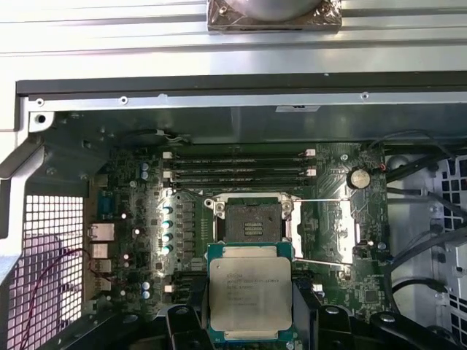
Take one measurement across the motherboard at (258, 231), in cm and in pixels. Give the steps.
Real span ≈ 30.0 cm
Edge pixels: (92, 231), (387, 231)
Apparent span = 387 − 92 = 295 px
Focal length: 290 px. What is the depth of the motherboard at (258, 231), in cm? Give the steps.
Depth = focal length × real span ÷ apparent span = 290 × 30.0 ÷ 295 = 29.5 cm
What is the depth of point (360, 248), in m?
0.302
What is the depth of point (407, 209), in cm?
31.9
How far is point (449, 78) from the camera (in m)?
0.162
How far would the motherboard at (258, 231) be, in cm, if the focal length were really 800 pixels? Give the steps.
Depth = focal length × real span ÷ apparent span = 800 × 30.0 ÷ 295 = 81.4 cm
